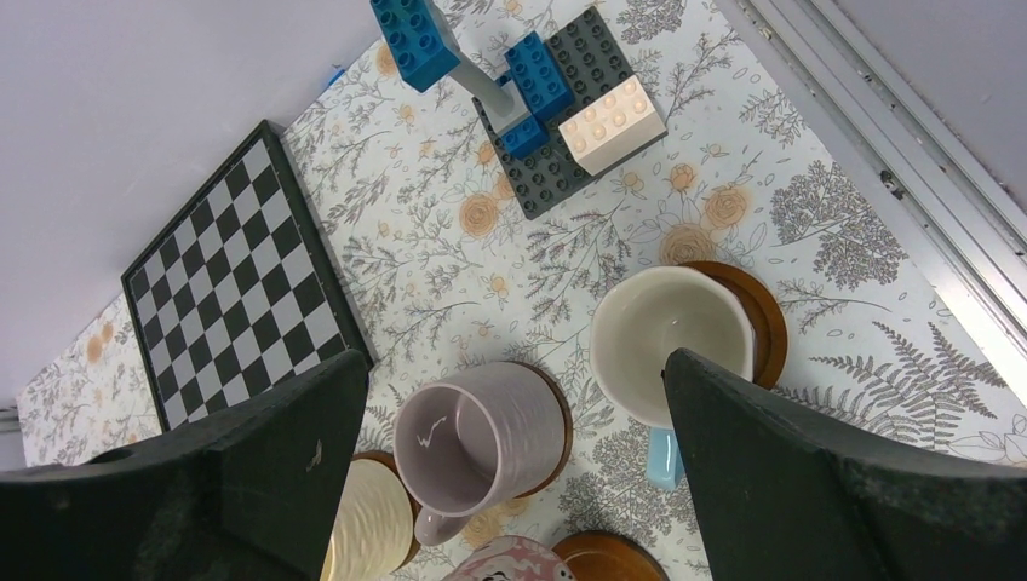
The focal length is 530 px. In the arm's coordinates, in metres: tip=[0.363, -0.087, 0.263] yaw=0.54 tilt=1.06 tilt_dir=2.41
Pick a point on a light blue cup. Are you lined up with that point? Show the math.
Light blue cup: at (647, 326)
Going straight down, the gripper lands at: (682, 356)
Error right in the image ≈ -0.008 m
Error up in the image ≈ 0.019 m
Image right, in the arm's axes = (cos(yaw), sin(yaw)) = (cos(0.54), sin(0.54)) = (0.858, 0.514)
Image up, in the arm's axes = (-sin(yaw), cos(yaw)) = (-0.514, 0.858)
Move = error right · image right + error up · image up = -0.008 · (0.858, 0.514) + 0.019 · (-0.514, 0.858) = (-0.017, 0.012) m
Target = tip + move = (0.363, -0.087) + (-0.017, 0.012) = (0.346, -0.075) m
Distance to move = √((-0.017)² + 0.012²) = 0.021 m
Lined up (within 0.02 m)? 0.021 ≥ 0.02, so no
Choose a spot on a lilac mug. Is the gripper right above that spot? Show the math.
Lilac mug: at (454, 424)
Going straight down, the gripper lands at: (682, 356)
Error right in the image ≈ -0.183 m
Error up in the image ≈ -0.057 m
Image right, in the arm's axes = (cos(yaw), sin(yaw)) = (cos(0.54), sin(0.54)) = (0.858, 0.514)
Image up, in the arm's axes = (-sin(yaw), cos(yaw)) = (-0.514, 0.858)
Move = error right · image right + error up · image up = -0.183 · (0.858, 0.514) + (-0.057) · (-0.514, 0.858) = (-0.128, -0.143) m
Target = tip + move = (0.363, -0.087) + (-0.128, -0.143) = (0.235, -0.230) m
Distance to move = √((-0.128)² + (-0.143)²) = 0.192 m
Lined up (within 0.02 m)? 0.192 ≥ 0.02, so no
